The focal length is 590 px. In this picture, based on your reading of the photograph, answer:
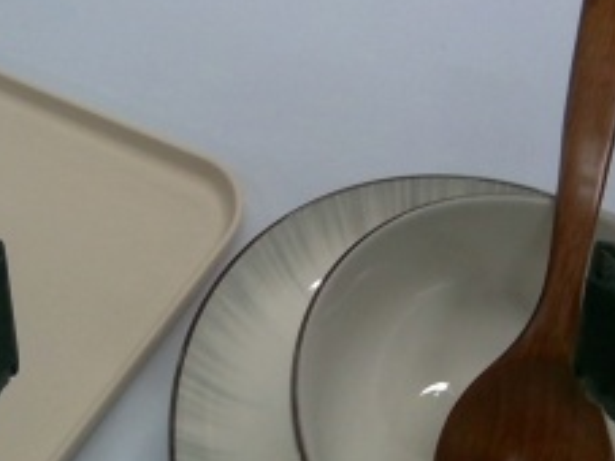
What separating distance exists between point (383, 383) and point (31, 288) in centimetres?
14.7

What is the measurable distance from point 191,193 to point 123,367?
3.50 inches

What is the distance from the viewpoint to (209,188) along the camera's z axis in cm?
26.2

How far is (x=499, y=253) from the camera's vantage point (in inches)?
7.00

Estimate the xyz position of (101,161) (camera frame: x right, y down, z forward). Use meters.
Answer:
(-0.100, -0.033, 0.275)

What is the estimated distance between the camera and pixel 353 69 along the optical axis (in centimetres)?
32.1

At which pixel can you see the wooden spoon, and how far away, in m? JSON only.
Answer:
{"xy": [564, 296], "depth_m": 0.159}

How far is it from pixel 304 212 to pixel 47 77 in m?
0.19

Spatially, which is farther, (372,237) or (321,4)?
(321,4)

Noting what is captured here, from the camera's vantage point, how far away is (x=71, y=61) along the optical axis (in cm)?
32.7

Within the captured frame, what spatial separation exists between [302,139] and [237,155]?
0.03 m

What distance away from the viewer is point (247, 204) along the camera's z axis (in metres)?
0.26

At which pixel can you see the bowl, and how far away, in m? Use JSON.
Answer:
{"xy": [426, 351], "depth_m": 0.190}

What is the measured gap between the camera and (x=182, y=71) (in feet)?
1.05

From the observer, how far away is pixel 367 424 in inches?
7.05

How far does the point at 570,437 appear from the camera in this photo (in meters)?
0.15

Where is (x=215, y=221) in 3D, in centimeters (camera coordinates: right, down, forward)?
(-4.1, -0.4, 25.3)

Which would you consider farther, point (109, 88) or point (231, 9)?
point (231, 9)

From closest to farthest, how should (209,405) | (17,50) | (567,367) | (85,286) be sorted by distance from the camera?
(567,367)
(209,405)
(85,286)
(17,50)
